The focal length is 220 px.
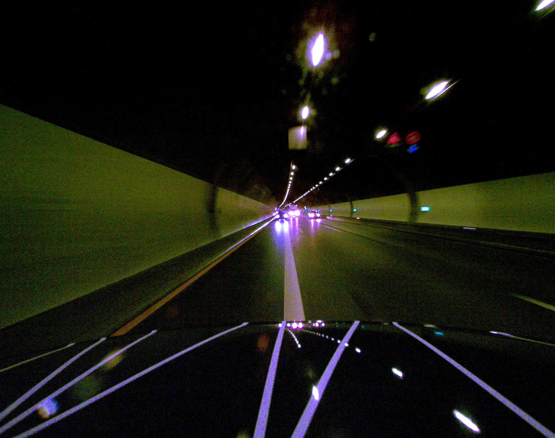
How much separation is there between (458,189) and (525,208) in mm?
4516

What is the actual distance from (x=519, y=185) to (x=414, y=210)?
32.7ft

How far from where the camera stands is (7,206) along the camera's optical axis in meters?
3.22

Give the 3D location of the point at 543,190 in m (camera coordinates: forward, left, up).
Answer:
(10.28, -13.19, 1.40)

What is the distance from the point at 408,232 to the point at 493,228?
500 cm

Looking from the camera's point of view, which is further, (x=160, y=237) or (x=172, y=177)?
(x=172, y=177)

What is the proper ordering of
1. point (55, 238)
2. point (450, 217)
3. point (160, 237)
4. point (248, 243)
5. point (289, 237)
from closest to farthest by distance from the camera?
point (55, 238), point (160, 237), point (248, 243), point (289, 237), point (450, 217)

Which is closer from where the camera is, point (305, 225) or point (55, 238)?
point (55, 238)

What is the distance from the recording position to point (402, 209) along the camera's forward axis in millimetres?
23409

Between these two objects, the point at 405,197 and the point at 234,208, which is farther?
the point at 405,197

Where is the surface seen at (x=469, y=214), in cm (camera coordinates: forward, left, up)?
(1464, -1340, 36)

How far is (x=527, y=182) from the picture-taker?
1086 centimetres

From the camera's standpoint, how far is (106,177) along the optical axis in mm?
4860

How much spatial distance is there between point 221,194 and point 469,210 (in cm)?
1688

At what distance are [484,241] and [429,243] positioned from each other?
5.95 ft

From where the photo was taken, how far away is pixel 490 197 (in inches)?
515

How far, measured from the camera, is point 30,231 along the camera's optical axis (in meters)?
3.50

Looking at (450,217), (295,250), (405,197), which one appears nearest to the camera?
(295,250)

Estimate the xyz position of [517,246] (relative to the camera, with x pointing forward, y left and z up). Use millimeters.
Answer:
(6661, -7637, -874)

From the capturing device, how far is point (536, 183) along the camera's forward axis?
1047cm

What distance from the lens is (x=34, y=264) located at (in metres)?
3.48

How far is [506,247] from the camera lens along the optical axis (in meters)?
7.03

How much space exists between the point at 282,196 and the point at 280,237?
210ft
